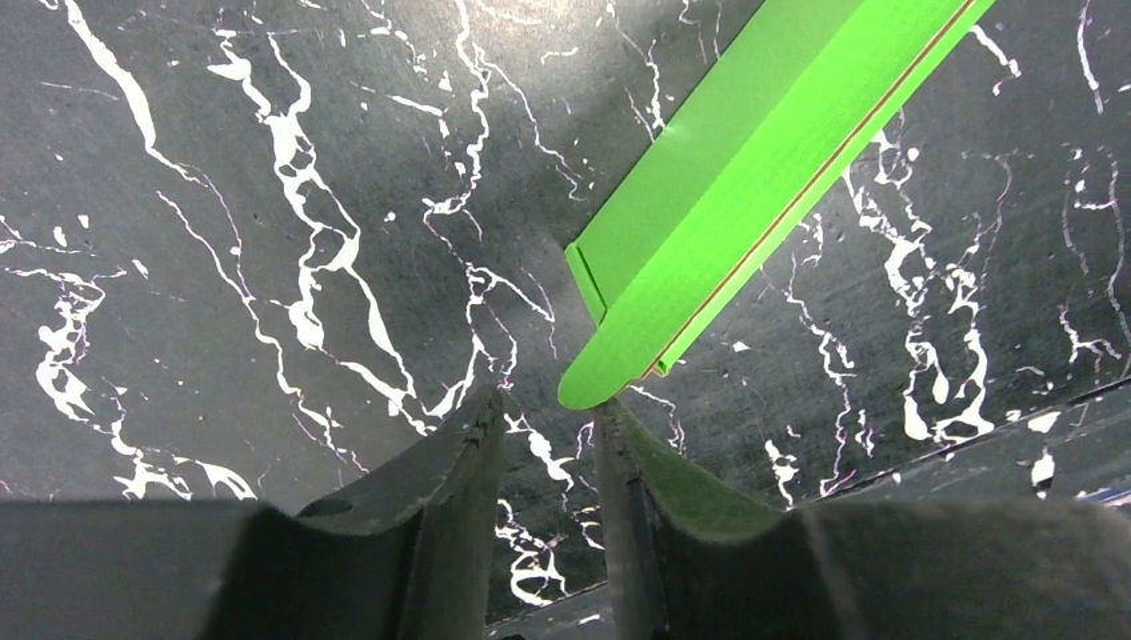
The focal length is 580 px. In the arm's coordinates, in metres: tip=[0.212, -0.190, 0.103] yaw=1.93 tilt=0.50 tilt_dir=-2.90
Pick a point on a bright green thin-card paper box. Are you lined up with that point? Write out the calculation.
Bright green thin-card paper box: at (826, 63)
Going straight down, the gripper lands at: (534, 288)
Offset right in the picture ~ 0.057 m
Offset up in the picture ~ 0.079 m
Picture right, in the arm's axes = (cos(yaw), sin(yaw)) = (cos(1.93), sin(1.93)) = (-0.352, 0.936)
Picture up, in the arm's axes = (-sin(yaw), cos(yaw)) = (-0.936, -0.352)
Move = offset right * picture right + offset up * picture up = 0.057 * (-0.352, 0.936) + 0.079 * (-0.936, -0.352) = (-0.094, 0.026) m
Goal = tip + move = (0.212, -0.190) + (-0.094, 0.026) = (0.118, -0.164) m
Distance to move = sqrt((-0.094)**2 + 0.026**2) = 0.098 m
Lined up (within 0.02 m)? 0.098 >= 0.02, so no
